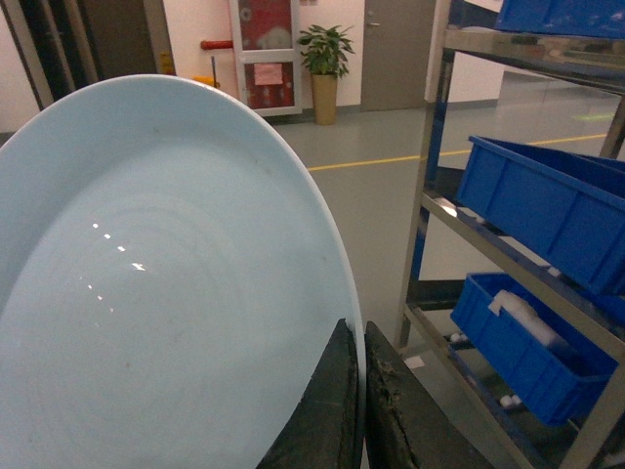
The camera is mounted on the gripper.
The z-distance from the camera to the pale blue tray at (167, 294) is 129 mm.
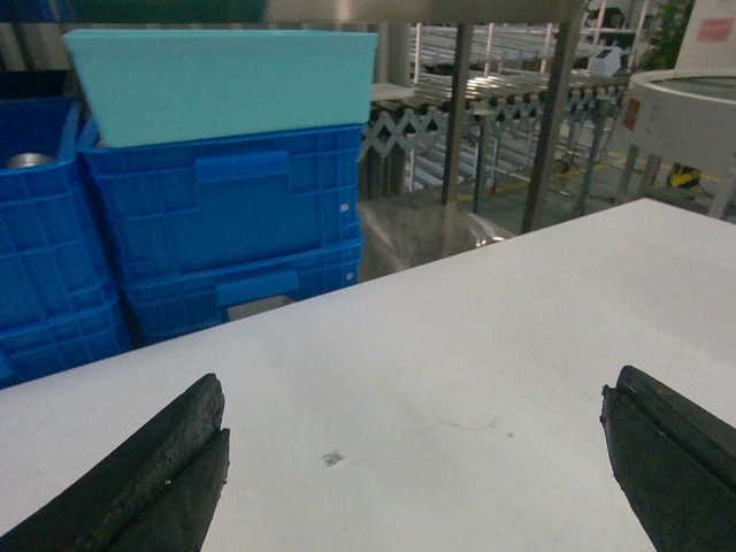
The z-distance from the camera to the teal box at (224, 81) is 481 mm.
